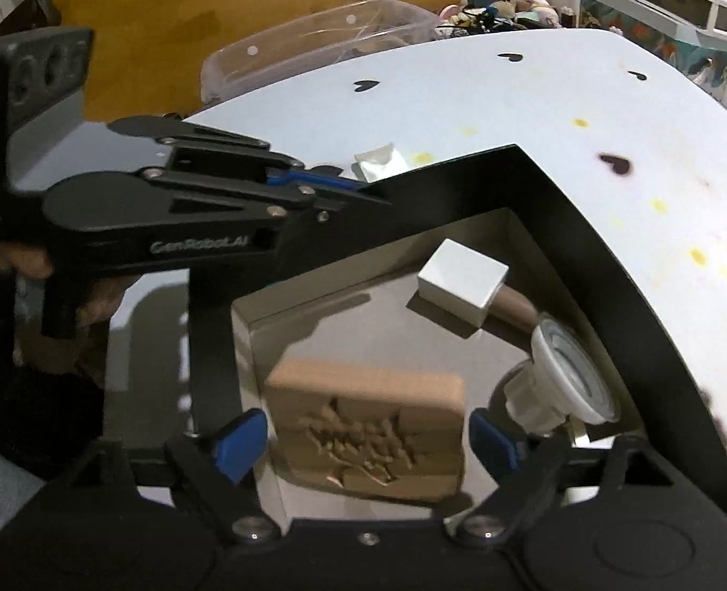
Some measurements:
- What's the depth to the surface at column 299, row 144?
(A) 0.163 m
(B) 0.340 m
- B
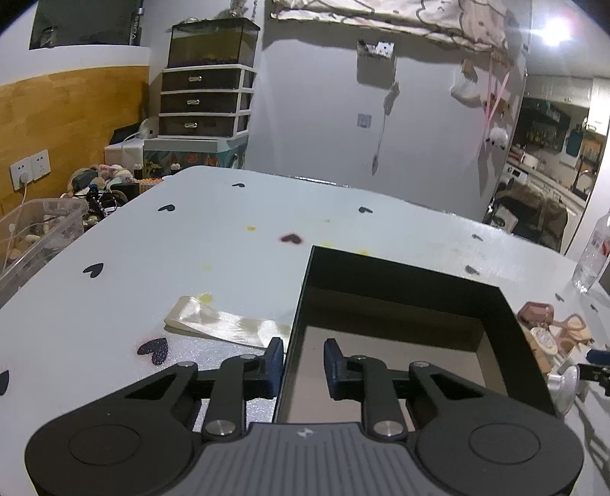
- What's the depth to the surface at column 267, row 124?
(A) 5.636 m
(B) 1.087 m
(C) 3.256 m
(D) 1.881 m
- B
